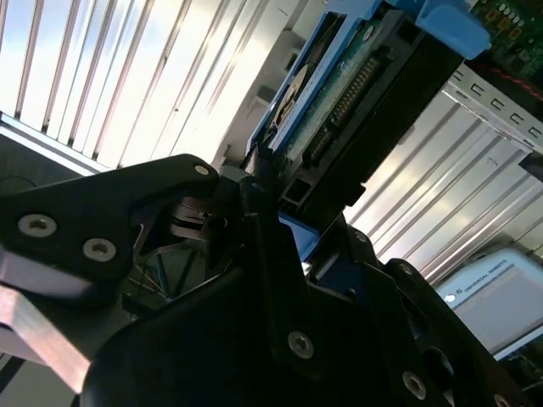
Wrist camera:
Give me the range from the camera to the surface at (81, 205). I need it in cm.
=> 7.8
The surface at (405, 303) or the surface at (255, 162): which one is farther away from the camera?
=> surface at (255, 162)
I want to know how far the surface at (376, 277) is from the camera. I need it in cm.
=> 10.2
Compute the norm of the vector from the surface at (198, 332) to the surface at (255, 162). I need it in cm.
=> 9.1
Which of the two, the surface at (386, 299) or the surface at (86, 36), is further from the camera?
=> surface at (86, 36)
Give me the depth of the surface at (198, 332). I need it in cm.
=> 6.7
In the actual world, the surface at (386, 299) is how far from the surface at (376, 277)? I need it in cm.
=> 0.8
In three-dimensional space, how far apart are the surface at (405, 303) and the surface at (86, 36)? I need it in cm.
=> 48.9
